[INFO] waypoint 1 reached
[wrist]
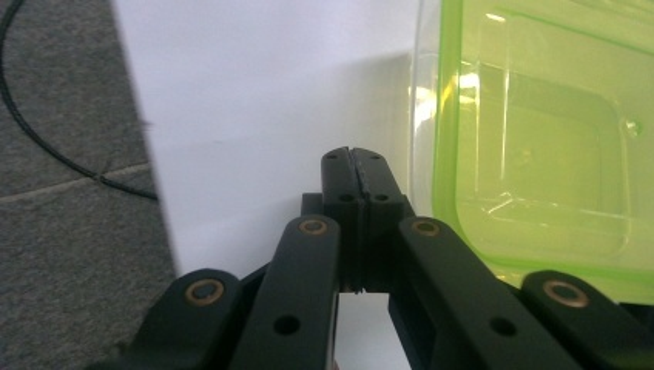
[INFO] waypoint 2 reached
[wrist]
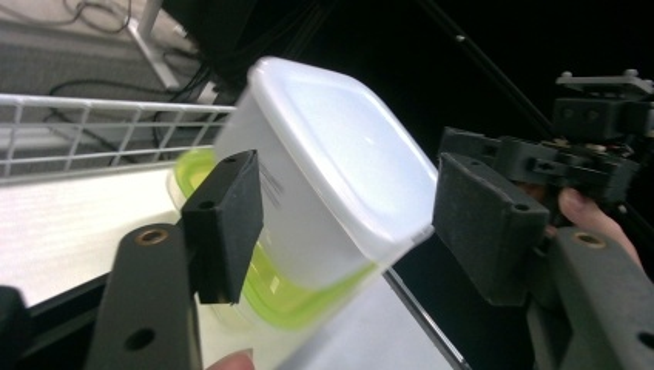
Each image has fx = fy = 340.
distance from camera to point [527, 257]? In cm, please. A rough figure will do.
Somewhere near 8 centimetres.
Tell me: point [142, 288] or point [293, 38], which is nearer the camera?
It looks like point [142, 288] is nearer.
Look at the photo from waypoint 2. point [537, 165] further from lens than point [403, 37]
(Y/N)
N
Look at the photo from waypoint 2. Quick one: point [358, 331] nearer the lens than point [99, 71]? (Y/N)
Y
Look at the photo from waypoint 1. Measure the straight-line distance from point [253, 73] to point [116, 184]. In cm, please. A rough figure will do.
I get 81 centimetres.
